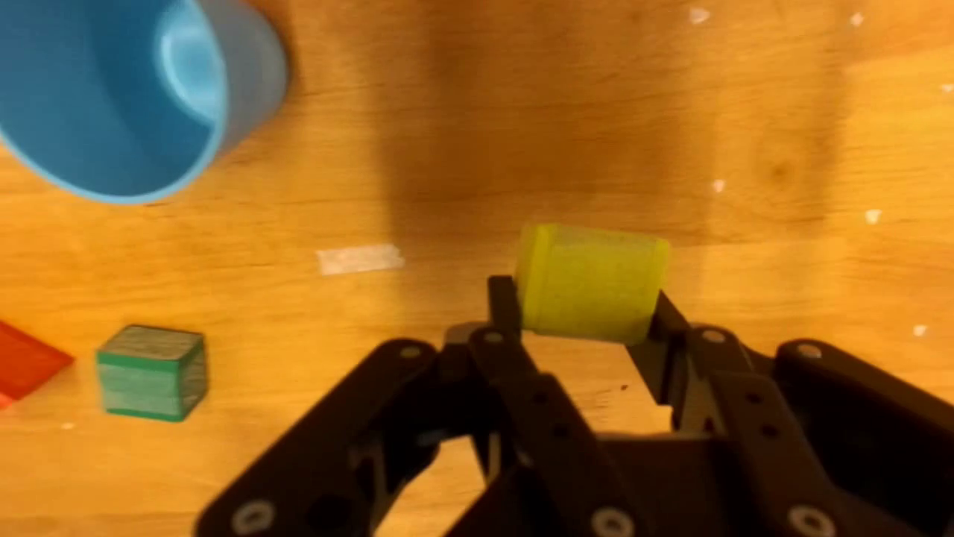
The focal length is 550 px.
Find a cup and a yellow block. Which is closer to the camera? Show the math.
Cup: at (127, 105), depth: about 22.9 cm
Yellow block: at (596, 287), depth: about 14.3 cm
Compare the depths: 14.3 < 22.9
Closer: yellow block
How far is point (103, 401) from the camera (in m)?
0.29
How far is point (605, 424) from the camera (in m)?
0.31
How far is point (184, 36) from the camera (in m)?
0.25
